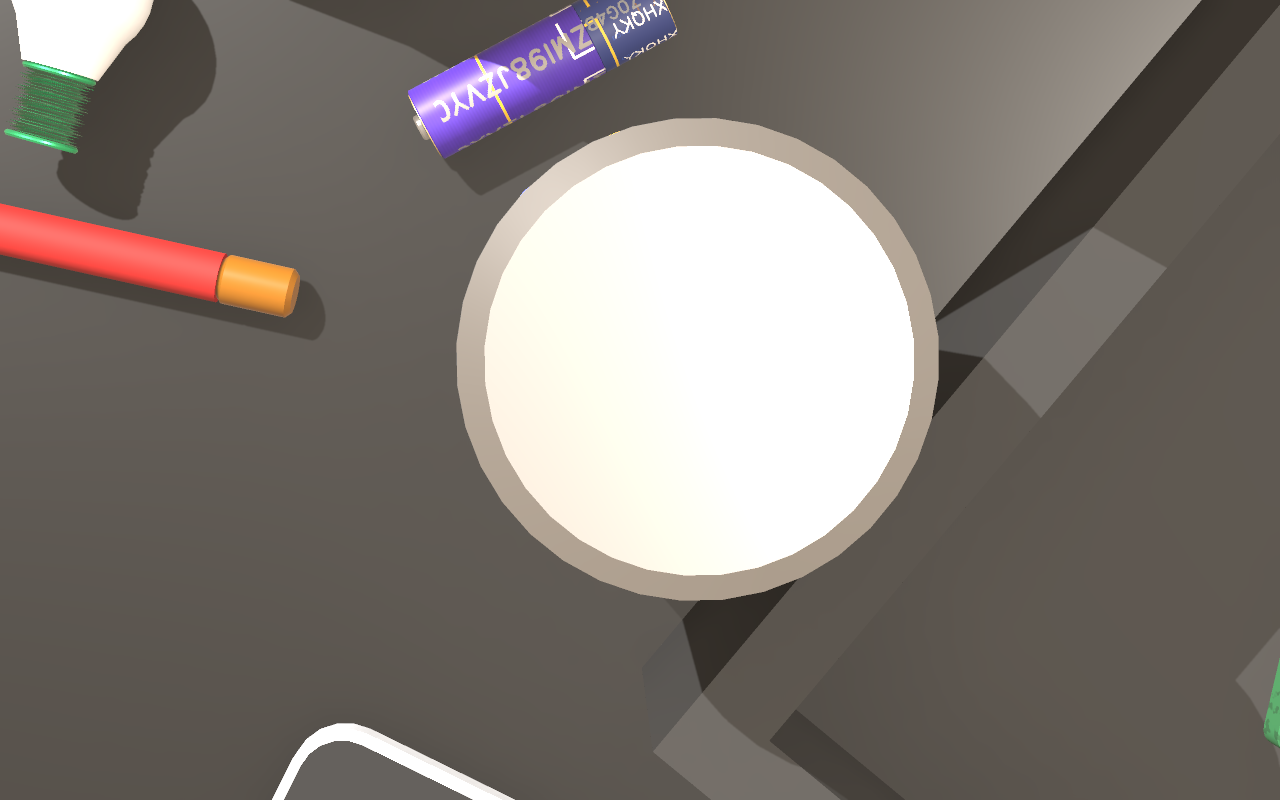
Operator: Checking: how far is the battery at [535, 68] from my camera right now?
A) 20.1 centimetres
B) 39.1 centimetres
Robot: B
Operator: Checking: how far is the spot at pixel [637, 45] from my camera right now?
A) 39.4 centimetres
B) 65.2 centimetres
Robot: A
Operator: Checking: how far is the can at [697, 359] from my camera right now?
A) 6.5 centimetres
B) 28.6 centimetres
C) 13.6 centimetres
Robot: B
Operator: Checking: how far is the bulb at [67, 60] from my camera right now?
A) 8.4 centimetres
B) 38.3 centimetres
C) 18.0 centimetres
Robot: B
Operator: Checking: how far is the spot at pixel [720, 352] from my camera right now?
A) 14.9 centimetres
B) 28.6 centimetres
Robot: B
